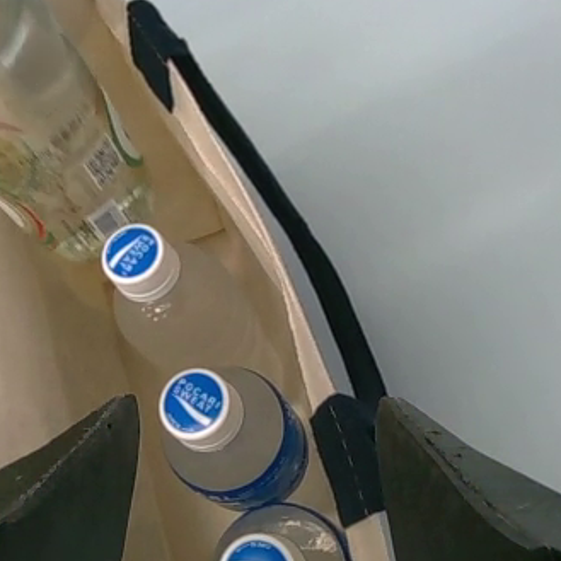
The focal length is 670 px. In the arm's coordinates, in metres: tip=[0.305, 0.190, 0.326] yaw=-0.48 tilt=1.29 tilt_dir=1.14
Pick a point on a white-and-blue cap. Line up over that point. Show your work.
White-and-blue cap: pixel (142, 265)
Spot straight below the gripper: (317, 506)
Gap right in the picture ≈ -0.070 m
Gap up in the picture ≈ 0.099 m
Picture right, in the arm's axes = (cos(yaw), sin(yaw)) = (cos(-0.48), sin(-0.48)) = (0.887, -0.462)
Picture up, in the arm's axes = (-sin(yaw), cos(yaw)) = (0.462, 0.887)
Move = gap right * picture right + gap up * picture up = -0.070 * (0.887, -0.462) + 0.099 * (0.462, 0.887) = (-0.016, 0.120) m
Goal = tip + move = (0.305, 0.190) + (-0.016, 0.120) = (0.289, 0.310) m
Length of the move = sqrt((-0.016)^2 + 0.120^2) = 0.121 m
Lined up before the move (within 0.02 m)? 0.121 >= 0.02, so no
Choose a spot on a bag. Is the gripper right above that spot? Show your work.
Bag: pixel (2, 347)
Spot straight below the gripper: (317, 506)
Gap right in the picture ≈ -0.143 m
Gap up in the picture ≈ 0.072 m
Picture right, in the arm's axes = (cos(yaw), sin(yaw)) = (cos(-0.48), sin(-0.48)) = (0.887, -0.462)
Picture up, in the arm's axes = (-sin(yaw), cos(yaw)) = (0.462, 0.887)
Move = gap right * picture right + gap up * picture up = -0.143 * (0.887, -0.462) + 0.072 * (0.462, 0.887) = (-0.094, 0.130) m
Goal = tip + move = (0.305, 0.190) + (-0.094, 0.130) = (0.211, 0.320) m
Length of the move = sqrt((-0.094)^2 + 0.130^2) = 0.160 m
Lined up (within 0.02 m)? 0.160 >= 0.02, so no
